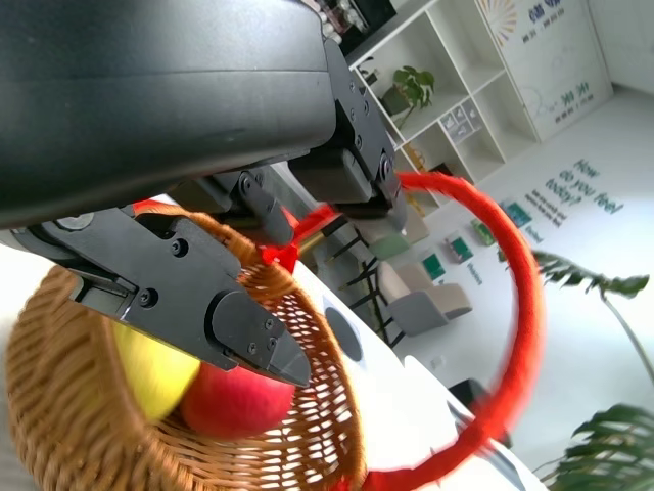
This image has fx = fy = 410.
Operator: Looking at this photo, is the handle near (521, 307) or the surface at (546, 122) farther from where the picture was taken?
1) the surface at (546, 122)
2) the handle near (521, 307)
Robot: 1
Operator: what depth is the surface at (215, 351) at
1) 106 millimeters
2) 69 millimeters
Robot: 1
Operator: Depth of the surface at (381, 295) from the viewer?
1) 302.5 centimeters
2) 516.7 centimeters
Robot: 1
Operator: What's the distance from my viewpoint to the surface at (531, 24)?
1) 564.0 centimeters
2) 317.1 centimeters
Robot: 2
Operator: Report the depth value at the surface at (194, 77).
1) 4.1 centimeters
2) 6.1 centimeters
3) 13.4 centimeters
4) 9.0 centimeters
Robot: 2
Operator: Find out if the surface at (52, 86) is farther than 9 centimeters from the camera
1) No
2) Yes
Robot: 1
